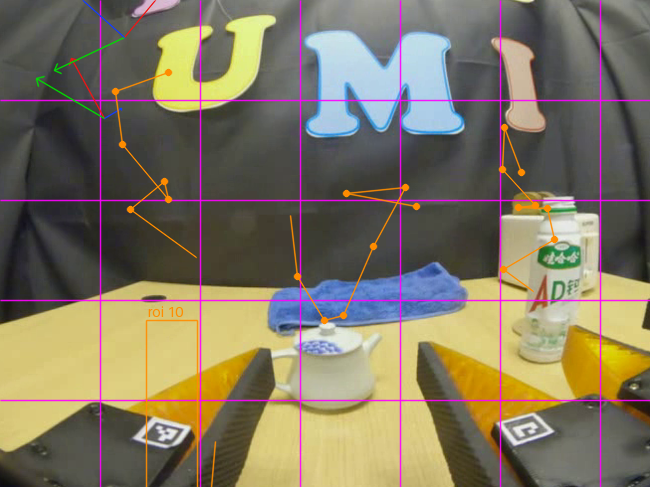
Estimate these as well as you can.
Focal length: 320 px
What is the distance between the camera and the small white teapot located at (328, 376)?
About 25.6 centimetres.
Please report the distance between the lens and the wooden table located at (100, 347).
About 36.2 centimetres.
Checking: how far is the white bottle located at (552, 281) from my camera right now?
About 26.5 centimetres.
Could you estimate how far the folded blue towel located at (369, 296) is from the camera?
About 55.2 centimetres.
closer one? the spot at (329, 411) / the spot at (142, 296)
The spot at (329, 411).
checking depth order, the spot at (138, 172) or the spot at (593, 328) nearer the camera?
The spot at (593, 328).
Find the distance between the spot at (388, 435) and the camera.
About 21.8 centimetres.
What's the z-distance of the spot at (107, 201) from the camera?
About 69.4 centimetres.
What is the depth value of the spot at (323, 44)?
About 63.0 centimetres.
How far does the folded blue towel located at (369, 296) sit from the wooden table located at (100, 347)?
About 45.6 centimetres.
